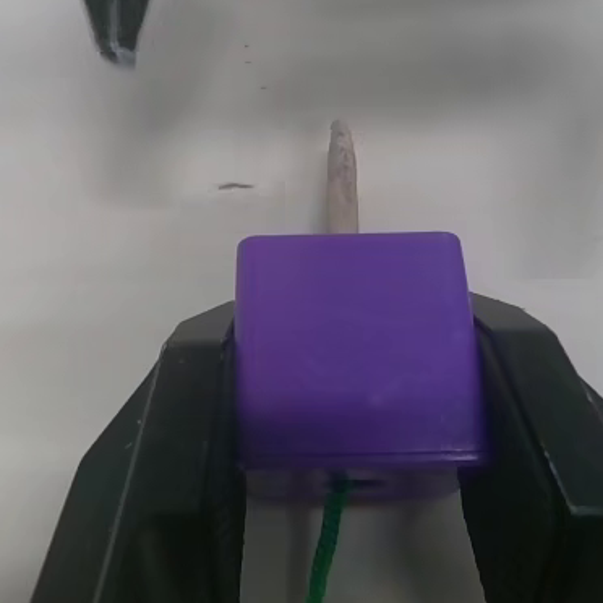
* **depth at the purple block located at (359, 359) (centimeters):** 7
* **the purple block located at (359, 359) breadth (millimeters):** 28
